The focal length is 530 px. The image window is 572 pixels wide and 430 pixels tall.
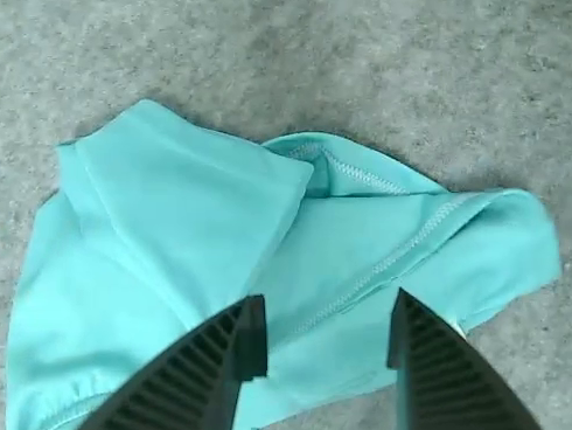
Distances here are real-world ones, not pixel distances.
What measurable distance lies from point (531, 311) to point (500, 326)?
16mm

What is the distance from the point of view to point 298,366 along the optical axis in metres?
0.259

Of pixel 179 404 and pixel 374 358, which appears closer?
pixel 179 404

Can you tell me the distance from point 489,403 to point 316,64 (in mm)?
189

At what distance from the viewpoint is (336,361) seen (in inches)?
10.29

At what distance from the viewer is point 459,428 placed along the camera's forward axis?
0.086 meters

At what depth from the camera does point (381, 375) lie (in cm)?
26.3

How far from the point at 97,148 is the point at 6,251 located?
7.5 centimetres

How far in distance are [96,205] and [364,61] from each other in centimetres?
14.8

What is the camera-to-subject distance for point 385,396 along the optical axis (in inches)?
10.67

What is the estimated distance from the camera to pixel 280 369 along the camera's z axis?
259 millimetres

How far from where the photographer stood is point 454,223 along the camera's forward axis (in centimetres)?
24.4

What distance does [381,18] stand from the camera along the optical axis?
243 millimetres

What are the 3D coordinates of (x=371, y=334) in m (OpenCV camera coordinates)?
(0.042, 0.059, 0.262)

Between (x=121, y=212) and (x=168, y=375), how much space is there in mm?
167

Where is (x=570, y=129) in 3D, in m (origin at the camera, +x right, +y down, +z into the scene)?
(0.130, -0.039, 0.243)

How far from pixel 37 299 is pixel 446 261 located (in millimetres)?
203

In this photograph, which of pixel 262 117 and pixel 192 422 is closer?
pixel 192 422

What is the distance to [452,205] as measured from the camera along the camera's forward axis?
0.804 ft

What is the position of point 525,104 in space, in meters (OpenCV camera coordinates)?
(0.110, -0.050, 0.244)

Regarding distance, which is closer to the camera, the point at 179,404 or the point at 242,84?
the point at 179,404
